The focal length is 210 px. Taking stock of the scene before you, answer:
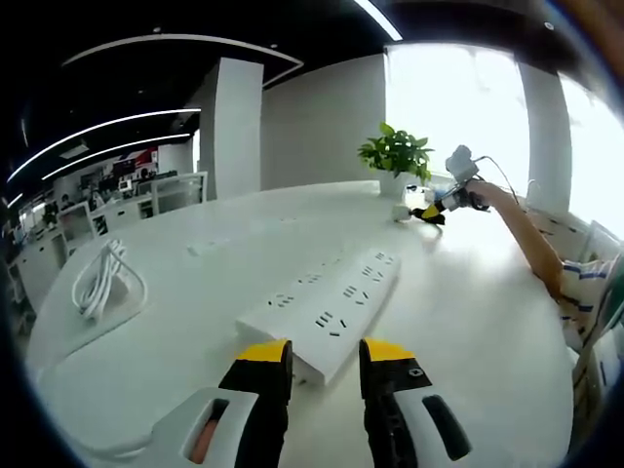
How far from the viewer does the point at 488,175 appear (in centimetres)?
144.7

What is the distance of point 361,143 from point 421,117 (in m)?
0.82

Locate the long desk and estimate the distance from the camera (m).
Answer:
[468, 312], 0.188 m

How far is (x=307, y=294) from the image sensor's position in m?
0.18

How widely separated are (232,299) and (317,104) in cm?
298.3

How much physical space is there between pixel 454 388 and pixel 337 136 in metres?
2.75

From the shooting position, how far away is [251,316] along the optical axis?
6.08 inches

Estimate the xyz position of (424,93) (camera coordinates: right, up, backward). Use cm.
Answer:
(111.1, 162.3, -154.9)

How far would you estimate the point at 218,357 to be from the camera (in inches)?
5.33

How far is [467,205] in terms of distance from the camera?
1.262 feet

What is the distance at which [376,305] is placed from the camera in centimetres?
18.8

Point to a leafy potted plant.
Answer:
(396, 156)

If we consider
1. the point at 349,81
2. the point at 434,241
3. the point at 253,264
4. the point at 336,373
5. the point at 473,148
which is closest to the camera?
the point at 336,373

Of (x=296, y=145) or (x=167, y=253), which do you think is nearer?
(x=167, y=253)

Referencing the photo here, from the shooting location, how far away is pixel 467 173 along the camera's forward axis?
348 mm

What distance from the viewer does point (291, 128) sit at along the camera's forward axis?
281.5 centimetres

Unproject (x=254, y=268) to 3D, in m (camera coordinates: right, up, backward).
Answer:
(-0.095, -0.035, -0.284)

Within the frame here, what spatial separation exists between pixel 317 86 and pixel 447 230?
2905mm

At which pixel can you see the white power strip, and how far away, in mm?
(322, 307), 166 mm

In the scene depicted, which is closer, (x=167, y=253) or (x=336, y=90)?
(x=167, y=253)
